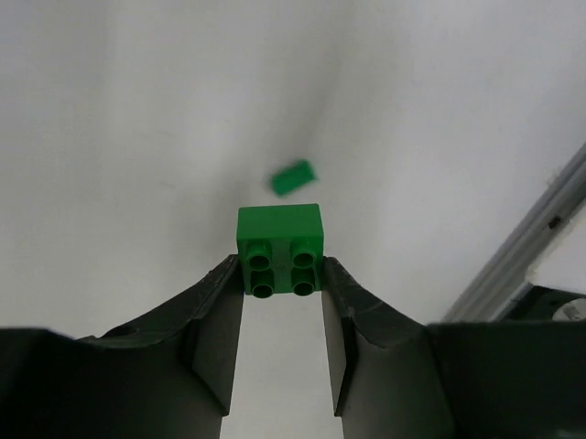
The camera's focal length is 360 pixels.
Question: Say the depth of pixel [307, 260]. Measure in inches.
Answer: Depth: 5.4 in.

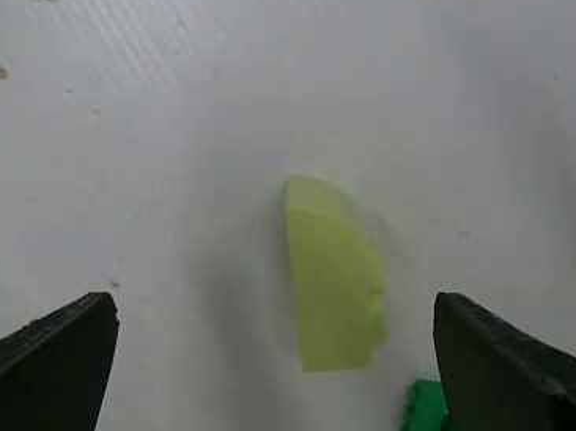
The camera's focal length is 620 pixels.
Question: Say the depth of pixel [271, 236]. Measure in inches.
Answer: Depth: 7.3 in.

